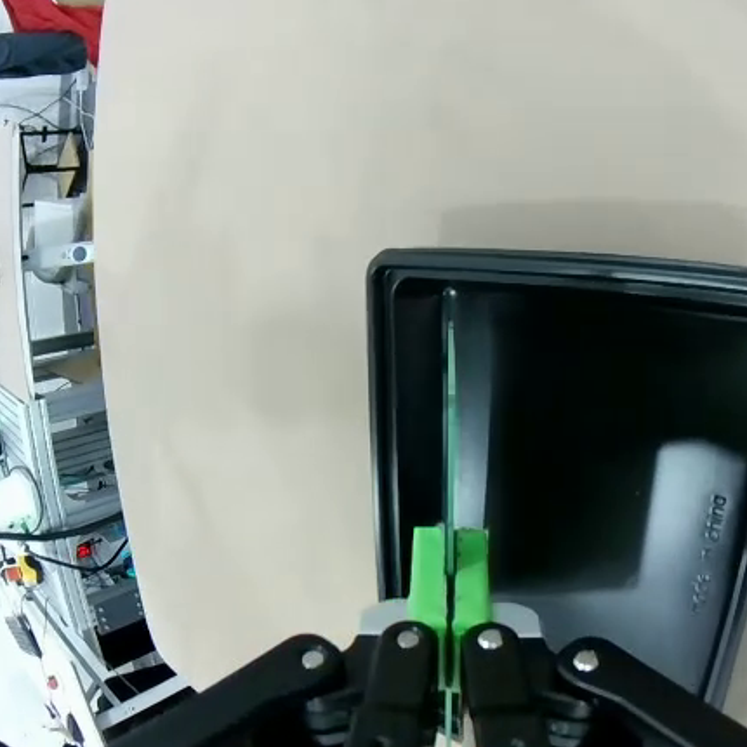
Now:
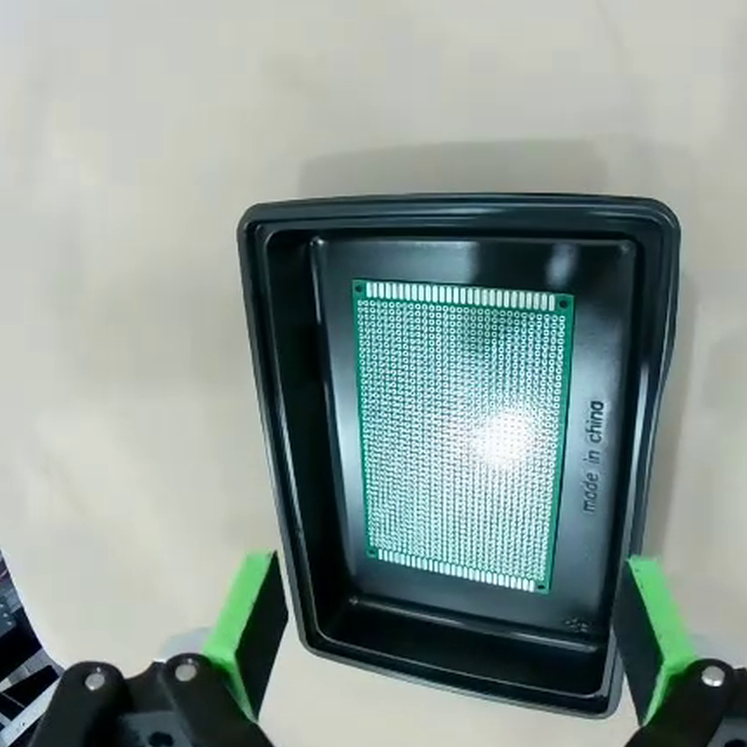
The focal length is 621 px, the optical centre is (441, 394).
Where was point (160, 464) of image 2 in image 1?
[285, 492]
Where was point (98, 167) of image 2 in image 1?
[254, 196]
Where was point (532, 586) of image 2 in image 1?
hidden
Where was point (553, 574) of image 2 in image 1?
hidden
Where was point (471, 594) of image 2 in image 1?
hidden
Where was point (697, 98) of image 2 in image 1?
out of view
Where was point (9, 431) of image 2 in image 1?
[152, 435]
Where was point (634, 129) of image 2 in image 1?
out of view
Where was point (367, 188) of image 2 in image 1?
[504, 241]
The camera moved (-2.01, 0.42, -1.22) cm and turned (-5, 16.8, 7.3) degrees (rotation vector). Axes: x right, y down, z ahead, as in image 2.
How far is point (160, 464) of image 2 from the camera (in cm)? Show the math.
Match in image 1: (285, 492)
Lens distortion: too large to triangulate
Depth ≈ 29.2 cm
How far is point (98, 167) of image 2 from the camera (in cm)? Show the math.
Match in image 1: (254, 196)
Lens distortion: too large to triangulate
Depth ≈ 24.6 cm
